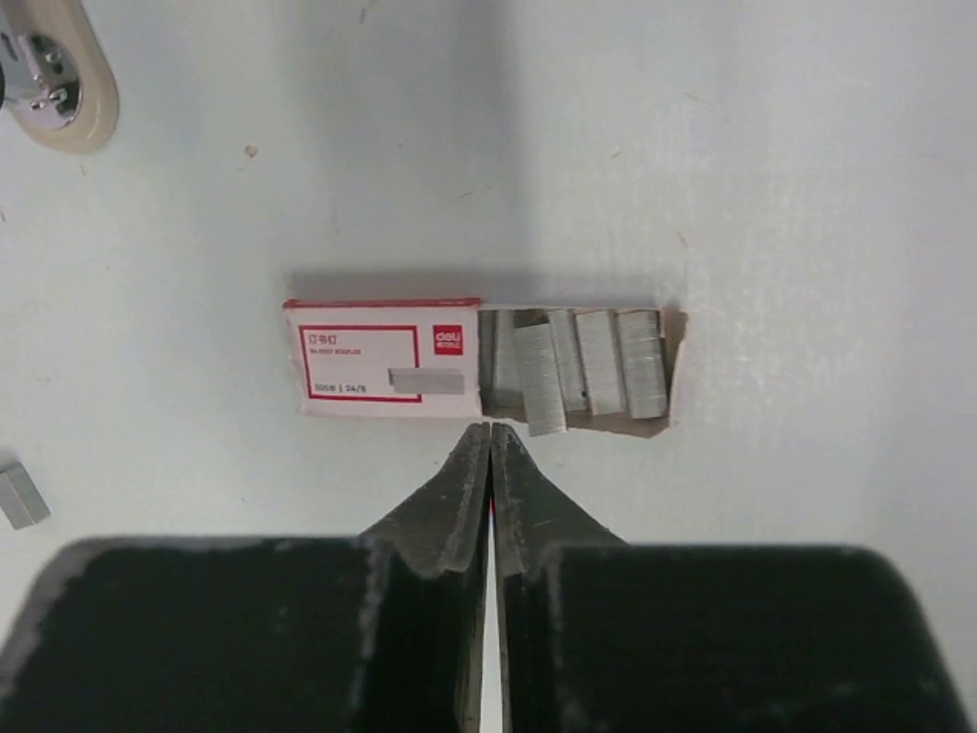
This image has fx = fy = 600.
**Question:** Before the grasp: does the red-and-white labelled box fit within a 1.9 cm grip aperture?
**Answer:** no

**Question:** How long is the red-and-white labelled box, as best you can tell (centimeters)?
**Answer:** 6.4 cm

